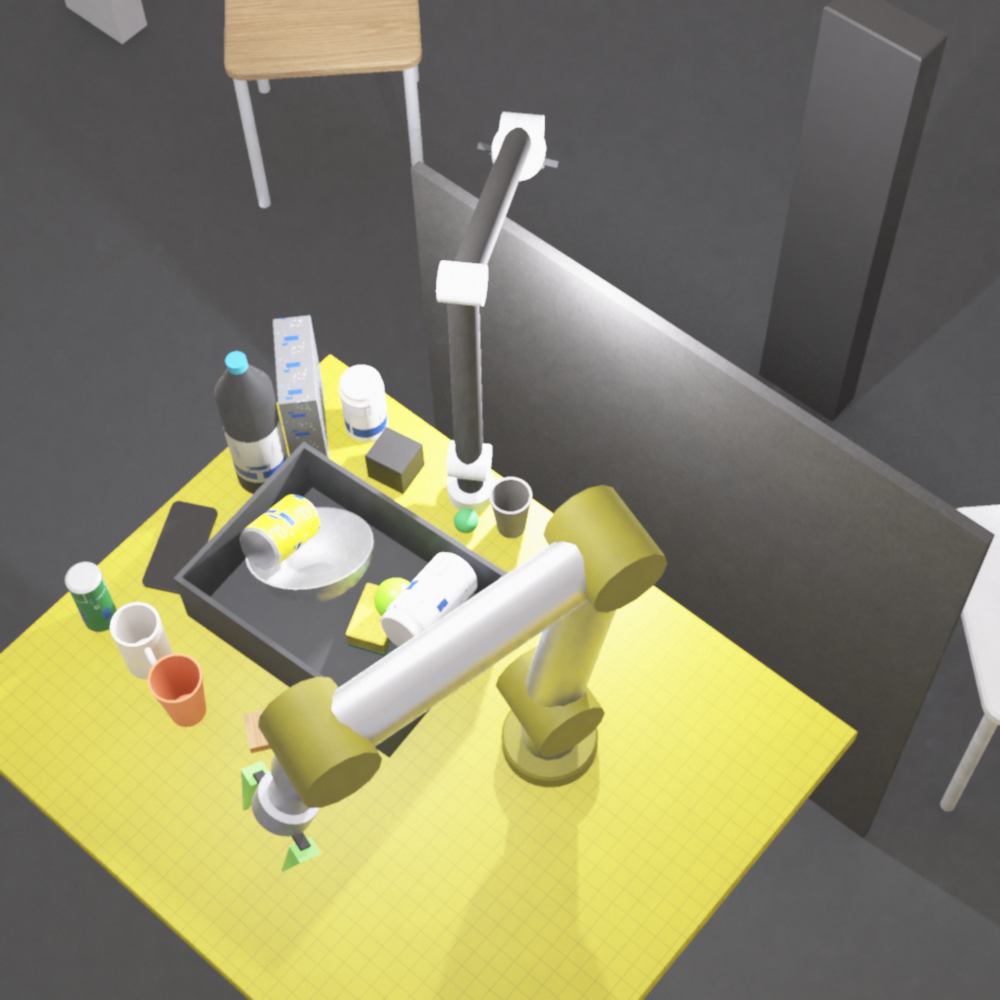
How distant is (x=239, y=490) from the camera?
289.0 centimetres

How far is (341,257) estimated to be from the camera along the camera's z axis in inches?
169.03

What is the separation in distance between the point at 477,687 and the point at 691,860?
0.410 metres

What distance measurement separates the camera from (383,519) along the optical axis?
2795 mm

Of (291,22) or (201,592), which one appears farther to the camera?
(291,22)

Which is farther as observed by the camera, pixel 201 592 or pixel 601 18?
pixel 601 18

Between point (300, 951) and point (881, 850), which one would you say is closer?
point (300, 951)

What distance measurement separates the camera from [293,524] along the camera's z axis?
2.691 meters

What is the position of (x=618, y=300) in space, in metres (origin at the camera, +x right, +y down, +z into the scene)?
(0.182, -0.306, 2.760)

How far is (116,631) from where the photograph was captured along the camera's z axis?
2663 millimetres

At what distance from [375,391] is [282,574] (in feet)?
1.063

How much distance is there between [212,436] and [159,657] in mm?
1412

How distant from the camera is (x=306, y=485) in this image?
286.4 cm

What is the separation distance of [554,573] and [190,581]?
0.739 metres

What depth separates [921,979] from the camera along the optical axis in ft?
11.048

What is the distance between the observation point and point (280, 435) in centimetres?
279.5

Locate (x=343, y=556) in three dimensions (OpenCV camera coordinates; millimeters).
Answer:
(-242, 87, 2781)
